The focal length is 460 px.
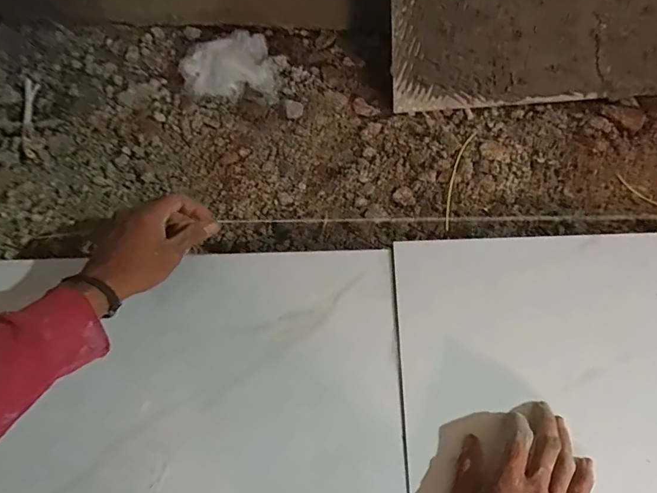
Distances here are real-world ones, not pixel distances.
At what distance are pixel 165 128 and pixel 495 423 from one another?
0.602m

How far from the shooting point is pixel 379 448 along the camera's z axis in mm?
445

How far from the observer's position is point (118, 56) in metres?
0.787

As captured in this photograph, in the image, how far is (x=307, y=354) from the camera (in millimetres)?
505

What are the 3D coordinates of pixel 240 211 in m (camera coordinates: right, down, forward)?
(-0.118, -0.048, 0.658)

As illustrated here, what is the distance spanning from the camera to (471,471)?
0.394m

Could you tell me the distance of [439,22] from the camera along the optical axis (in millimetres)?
641

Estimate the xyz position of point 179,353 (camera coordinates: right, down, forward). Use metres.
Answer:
(-0.154, 0.113, 0.507)

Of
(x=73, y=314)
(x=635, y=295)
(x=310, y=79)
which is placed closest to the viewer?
(x=73, y=314)

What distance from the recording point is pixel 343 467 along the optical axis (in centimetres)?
44.8

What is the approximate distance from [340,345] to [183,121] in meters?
0.436

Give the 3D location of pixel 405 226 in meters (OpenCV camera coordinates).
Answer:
(0.106, -0.026, 0.621)

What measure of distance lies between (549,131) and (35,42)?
0.787 metres

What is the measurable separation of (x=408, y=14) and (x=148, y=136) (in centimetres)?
41.2

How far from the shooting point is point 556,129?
27.16 inches

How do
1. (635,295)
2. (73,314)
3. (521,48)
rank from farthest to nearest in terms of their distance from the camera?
1. (521,48)
2. (635,295)
3. (73,314)

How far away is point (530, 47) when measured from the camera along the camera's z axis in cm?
66.2

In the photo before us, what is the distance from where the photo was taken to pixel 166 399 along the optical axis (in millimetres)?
489

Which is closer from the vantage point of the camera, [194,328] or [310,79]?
[194,328]

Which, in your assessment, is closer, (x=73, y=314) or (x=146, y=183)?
(x=73, y=314)

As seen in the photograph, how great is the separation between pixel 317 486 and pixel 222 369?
15.5cm

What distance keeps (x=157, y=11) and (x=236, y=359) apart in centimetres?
71.4

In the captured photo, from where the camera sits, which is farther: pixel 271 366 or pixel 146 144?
pixel 146 144
